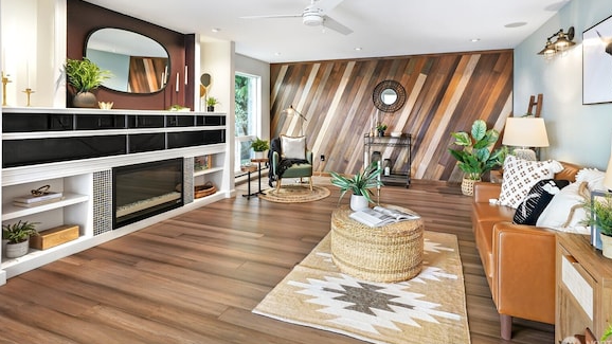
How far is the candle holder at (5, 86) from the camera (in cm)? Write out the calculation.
Endpoints: (3, 71), (4, 106)
Actual size ≈ 31.2 cm
Size in pixels = √((4 − 3)² + (106 − 71)²) = 35 px
Focal length ≈ 320 px
Distance = focal length × actual size / size in pixels = 320 × 31.2 / 35 = 285.3 cm
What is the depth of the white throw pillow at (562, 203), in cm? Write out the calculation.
Endpoints: (535, 225), (587, 225)
Actual size ≈ 31.8 cm
Size in pixels = 587 − 535 = 52 px
Distance = focal length × actual size / size in pixels = 320 × 31.8 / 52 = 195.7 cm
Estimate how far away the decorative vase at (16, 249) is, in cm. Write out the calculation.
Endpoints: (4, 247), (29, 247)
Actual size ≈ 20.7 cm
Size in pixels = 29 − 4 = 25 px
Distance = focal length × actual size / size in pixels = 320 × 20.7 / 25 = 265.0 cm
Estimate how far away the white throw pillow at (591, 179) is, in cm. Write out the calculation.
Endpoints: (575, 178), (604, 178)
Actual size ≈ 21.4 cm
Size in pixels = 604 − 575 = 29 px
Distance = focal length × actual size / size in pixels = 320 × 21.4 / 29 = 236.1 cm
